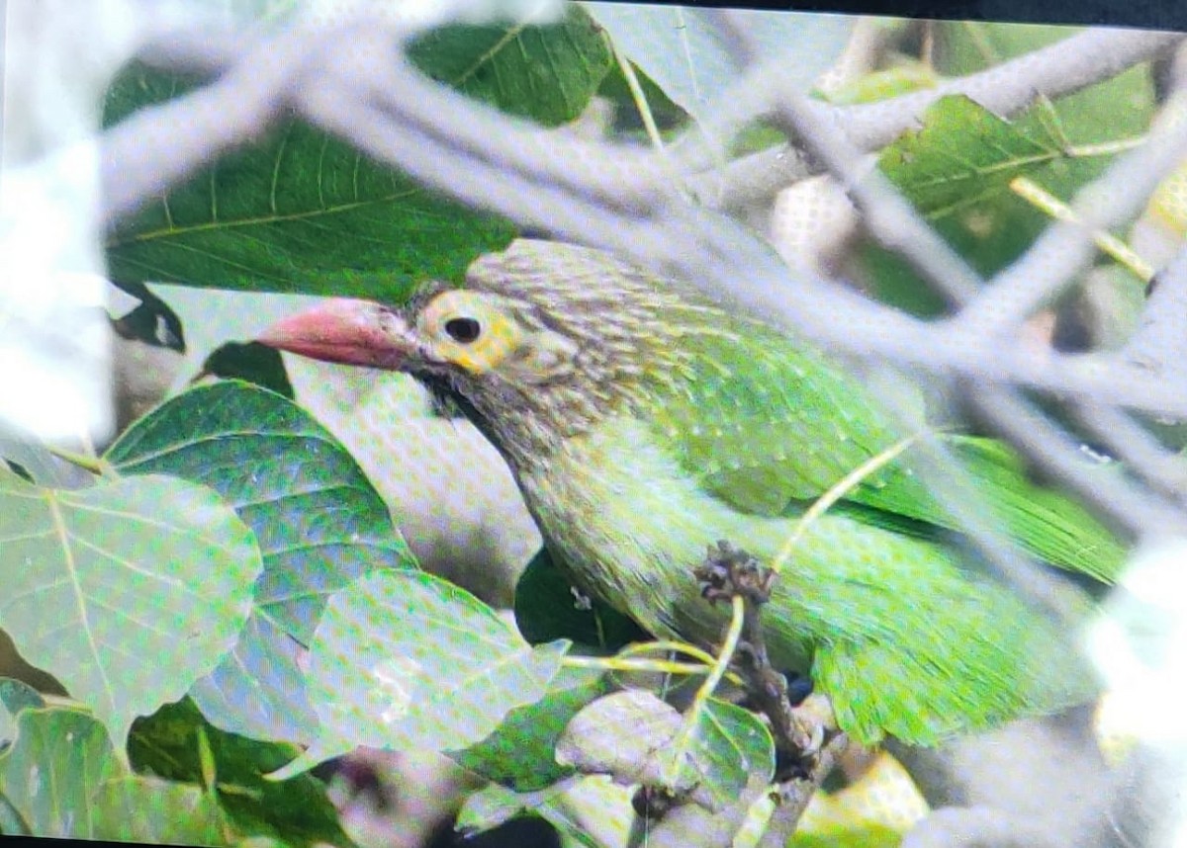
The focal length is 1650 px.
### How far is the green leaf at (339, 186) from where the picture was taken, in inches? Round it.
16 inches

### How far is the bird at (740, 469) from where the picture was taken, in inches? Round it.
16 inches

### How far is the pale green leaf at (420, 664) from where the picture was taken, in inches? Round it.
16 inches

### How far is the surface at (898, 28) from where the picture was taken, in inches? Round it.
16 inches

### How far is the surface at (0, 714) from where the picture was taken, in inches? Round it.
17 inches

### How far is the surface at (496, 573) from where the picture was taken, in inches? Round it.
16 inches

